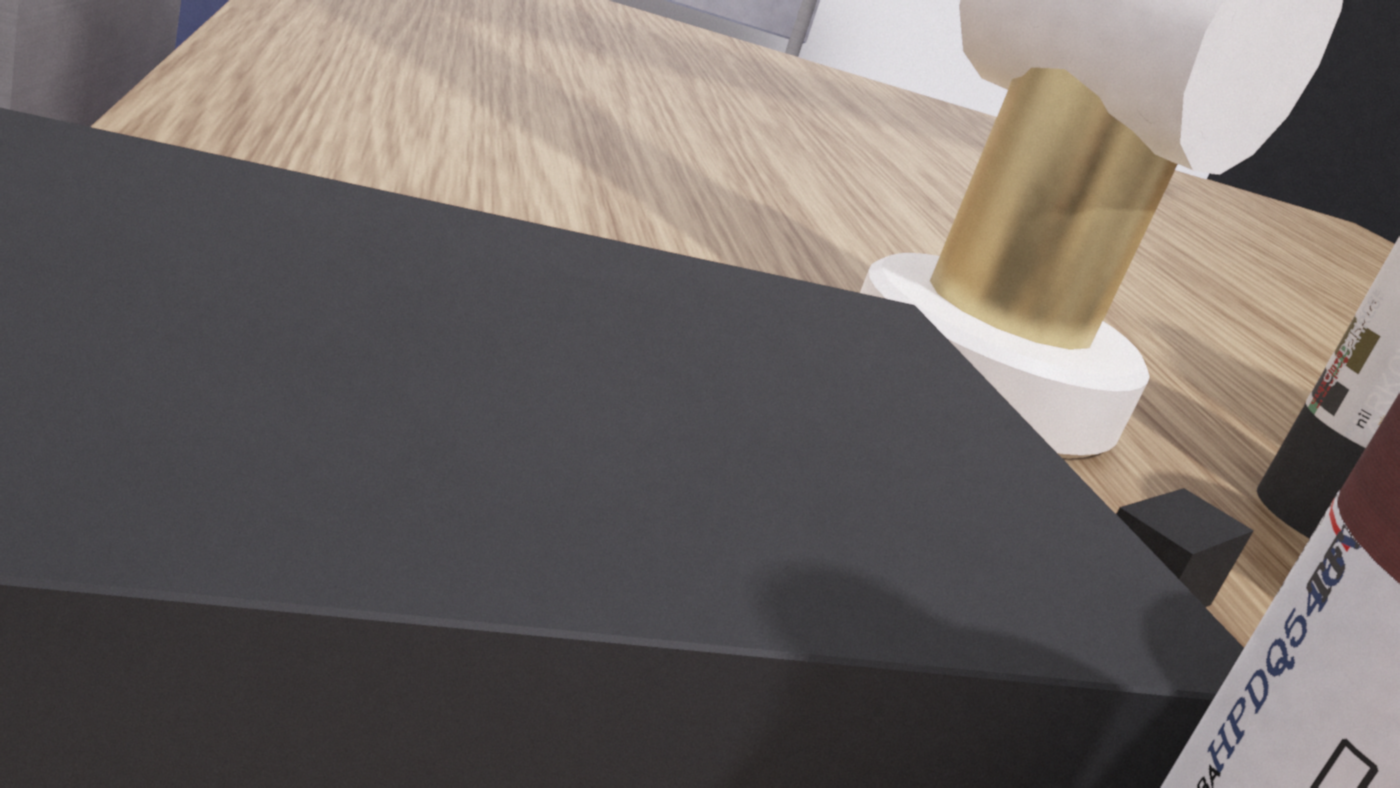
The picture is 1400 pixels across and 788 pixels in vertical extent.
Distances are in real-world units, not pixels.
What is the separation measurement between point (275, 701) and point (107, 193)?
14.4 cm

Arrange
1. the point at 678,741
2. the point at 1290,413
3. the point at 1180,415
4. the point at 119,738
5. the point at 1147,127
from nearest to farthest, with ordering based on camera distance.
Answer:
the point at 119,738 → the point at 678,741 → the point at 1147,127 → the point at 1180,415 → the point at 1290,413

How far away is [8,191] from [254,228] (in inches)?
1.85

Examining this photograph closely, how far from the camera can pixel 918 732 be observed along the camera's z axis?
19.7cm

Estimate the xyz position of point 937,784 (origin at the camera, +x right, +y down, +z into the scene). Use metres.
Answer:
(0.040, 0.066, 0.204)

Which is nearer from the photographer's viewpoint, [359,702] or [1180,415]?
[359,702]

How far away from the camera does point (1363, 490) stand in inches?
5.54

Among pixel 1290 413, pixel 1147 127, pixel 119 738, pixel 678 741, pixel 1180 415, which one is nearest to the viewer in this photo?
pixel 119 738

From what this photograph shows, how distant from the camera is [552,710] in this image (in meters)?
0.177

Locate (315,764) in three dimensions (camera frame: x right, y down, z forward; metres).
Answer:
(-0.054, 0.052, 0.171)

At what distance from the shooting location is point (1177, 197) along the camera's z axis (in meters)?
1.161

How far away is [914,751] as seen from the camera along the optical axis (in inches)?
7.84

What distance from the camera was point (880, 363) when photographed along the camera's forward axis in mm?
312

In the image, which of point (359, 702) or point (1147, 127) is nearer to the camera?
point (359, 702)

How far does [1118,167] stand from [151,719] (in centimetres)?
35.8

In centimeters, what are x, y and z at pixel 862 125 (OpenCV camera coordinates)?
(13.0, -21.6, 97.7)

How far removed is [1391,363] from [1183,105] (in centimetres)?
12.9

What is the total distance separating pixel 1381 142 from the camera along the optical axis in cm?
401.2

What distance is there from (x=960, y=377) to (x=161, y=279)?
194 millimetres

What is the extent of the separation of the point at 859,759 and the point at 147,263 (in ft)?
0.529

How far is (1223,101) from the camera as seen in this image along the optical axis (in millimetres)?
400

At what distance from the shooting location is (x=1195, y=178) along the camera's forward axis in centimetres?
133.8

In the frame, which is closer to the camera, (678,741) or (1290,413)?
(678,741)
